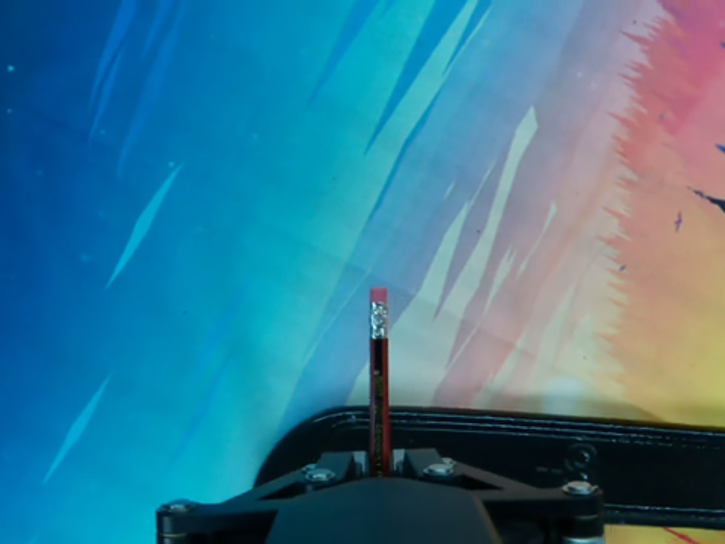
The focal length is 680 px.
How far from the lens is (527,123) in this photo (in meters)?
0.324

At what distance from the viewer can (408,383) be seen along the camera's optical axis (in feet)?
1.061

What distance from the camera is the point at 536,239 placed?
0.323 meters

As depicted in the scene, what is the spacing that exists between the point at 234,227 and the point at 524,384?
15.7 centimetres

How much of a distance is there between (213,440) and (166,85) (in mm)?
168

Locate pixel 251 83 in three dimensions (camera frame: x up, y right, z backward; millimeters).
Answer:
(88, -52, -325)

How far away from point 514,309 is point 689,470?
0.109 metres

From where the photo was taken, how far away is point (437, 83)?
0.324 m

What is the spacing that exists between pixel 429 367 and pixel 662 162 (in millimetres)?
148

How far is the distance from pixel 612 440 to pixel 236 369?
0.178 meters

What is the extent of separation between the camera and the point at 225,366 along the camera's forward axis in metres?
0.324

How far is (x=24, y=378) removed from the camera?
1.067ft

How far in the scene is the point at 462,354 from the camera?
0.324m

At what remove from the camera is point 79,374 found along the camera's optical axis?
0.325 m

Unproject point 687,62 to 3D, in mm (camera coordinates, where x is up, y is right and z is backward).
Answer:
(100, 155, -323)

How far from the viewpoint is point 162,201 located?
0.325 metres

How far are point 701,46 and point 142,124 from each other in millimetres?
267

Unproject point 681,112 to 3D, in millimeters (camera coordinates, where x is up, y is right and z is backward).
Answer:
(76, 152, -323)
